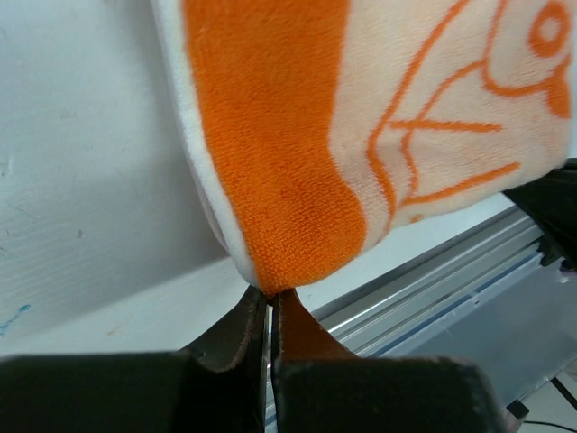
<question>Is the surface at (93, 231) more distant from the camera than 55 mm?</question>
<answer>Yep</answer>
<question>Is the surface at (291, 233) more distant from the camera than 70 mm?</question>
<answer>Yep</answer>
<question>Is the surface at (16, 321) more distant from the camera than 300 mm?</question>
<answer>Nope</answer>
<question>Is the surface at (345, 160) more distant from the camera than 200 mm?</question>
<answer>Nope</answer>
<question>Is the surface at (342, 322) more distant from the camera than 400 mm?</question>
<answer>Nope</answer>
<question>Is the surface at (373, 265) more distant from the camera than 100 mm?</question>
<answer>Yep</answer>
